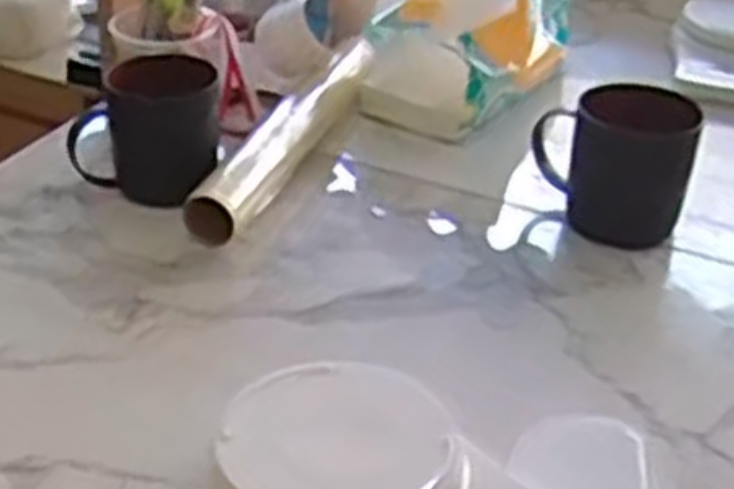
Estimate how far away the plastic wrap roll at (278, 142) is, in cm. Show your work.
Endpoints: (373, 47), (191, 237)
Physical span ≈ 21.7 cm
Apparent span = √((373 − 191)² + (237 − 47)²) = 263 px
Focal length ≈ 1190 px
Distance = focal length × physical span ÷ apparent span = 1190 × 21.7 ÷ 263 = 98.2 cm
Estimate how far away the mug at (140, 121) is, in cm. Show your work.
Endpoints: (65, 140), (221, 139)
Physical span ≈ 12.3 cm
Apparent span = √((221 − 65)² + (140 − 139)²) = 156 px
Distance = focal length × physical span ÷ apparent span = 1190 × 12.3 ÷ 156 = 93.8 cm
